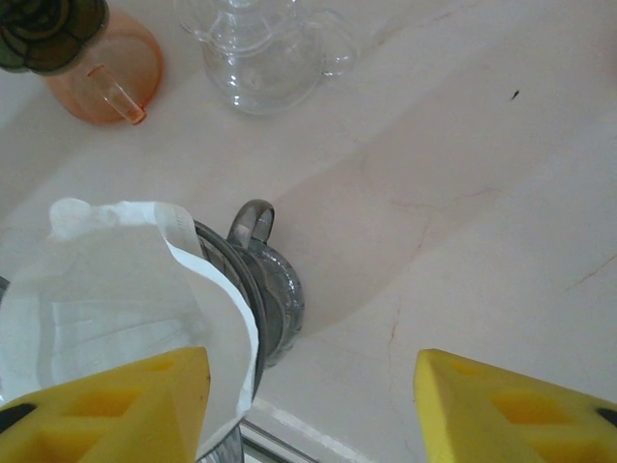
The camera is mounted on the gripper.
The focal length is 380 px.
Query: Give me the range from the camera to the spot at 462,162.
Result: about 12.8 in
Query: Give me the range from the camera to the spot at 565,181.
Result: about 12.5 in
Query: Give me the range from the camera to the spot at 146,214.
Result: about 5.9 in
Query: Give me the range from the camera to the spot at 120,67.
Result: about 13.8 in
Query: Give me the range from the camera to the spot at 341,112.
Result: about 13.4 in
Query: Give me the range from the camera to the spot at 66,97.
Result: about 13.3 in
